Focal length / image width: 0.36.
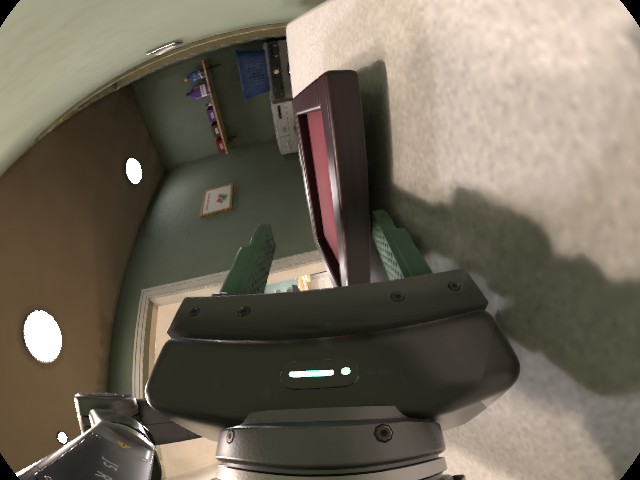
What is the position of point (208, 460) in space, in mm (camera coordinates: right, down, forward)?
(-1218, 2409, 1491)

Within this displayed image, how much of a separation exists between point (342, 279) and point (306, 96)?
0.150 metres

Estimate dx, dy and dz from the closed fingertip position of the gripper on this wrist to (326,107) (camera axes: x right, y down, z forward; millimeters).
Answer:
(2, -66, -49)

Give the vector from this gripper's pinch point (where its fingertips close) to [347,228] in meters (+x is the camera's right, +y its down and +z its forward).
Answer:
(0.016, 0.000, -0.013)

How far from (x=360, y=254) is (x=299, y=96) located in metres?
0.151

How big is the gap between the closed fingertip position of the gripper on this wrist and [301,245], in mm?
1459

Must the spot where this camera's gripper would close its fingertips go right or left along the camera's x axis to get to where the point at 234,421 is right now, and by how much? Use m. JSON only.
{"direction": "left", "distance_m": 0.022}

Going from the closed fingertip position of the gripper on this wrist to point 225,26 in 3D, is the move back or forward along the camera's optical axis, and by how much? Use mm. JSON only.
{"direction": "forward", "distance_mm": 240}

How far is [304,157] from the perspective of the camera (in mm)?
261

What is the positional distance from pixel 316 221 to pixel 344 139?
0.186 metres

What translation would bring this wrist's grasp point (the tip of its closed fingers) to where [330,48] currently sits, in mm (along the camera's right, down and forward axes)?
(9, -177, 6)

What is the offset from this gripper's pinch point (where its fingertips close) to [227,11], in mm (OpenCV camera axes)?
(-166, -398, 79)

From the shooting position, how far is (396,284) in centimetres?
7.4

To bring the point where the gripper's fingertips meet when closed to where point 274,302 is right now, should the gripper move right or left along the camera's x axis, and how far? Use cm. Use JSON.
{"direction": "left", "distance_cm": 1.7}

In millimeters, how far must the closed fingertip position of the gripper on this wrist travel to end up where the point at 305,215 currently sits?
1665

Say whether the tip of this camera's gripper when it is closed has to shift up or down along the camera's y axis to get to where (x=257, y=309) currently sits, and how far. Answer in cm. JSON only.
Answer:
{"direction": "down", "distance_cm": 3.1}

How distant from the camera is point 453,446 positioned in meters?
0.100

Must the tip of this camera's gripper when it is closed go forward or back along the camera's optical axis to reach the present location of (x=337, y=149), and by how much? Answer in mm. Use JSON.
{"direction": "back", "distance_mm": 39}

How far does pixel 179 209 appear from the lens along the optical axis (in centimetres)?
199.7

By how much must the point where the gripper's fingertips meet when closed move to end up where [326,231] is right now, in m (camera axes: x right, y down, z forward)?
(0.007, -0.003, 0.130)
